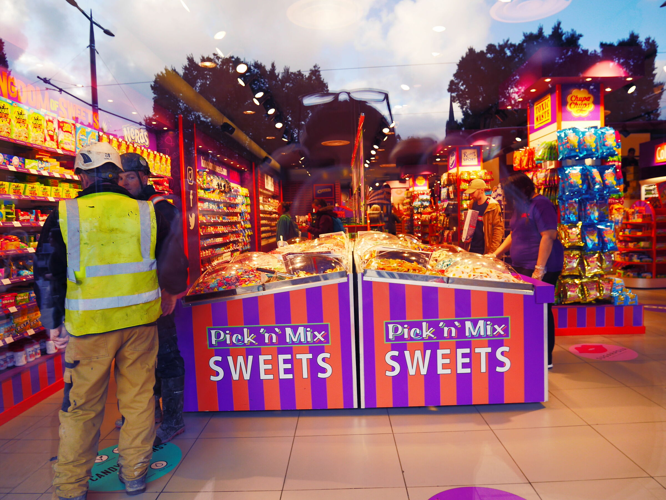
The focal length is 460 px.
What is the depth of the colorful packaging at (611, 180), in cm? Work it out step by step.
Opposite edges: (606, 165), (614, 194)
Physical size ≈ 32.9 cm
Apparent size = √((614 - 606)² + (194 - 165)²) = 30 px
Distance = focal length · physical size / apparent size = 460 · 32.9 / 30 = 504.5 cm
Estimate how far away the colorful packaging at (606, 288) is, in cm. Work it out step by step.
Opposite edges: (605, 277), (605, 299)
Physical size ≈ 23.5 cm
Apparent size = 299 - 277 = 22 px
Distance = focal length · physical size / apparent size = 460 · 23.5 / 22 = 491.4 cm
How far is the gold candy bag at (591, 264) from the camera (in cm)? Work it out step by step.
Opposite edges: (589, 253), (593, 275)
Physical size ≈ 24.0 cm
Apparent size = √((593 - 589)² + (275 - 253)²) = 22 px
Distance = focal length · physical size / apparent size = 460 · 24.0 / 22 = 501.8 cm
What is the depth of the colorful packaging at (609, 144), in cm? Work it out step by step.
Opposite edges: (607, 126), (607, 157)
Physical size ≈ 33.2 cm
Apparent size = 157 - 126 = 31 px
Distance = focal length · physical size / apparent size = 460 · 33.2 / 31 = 492.6 cm
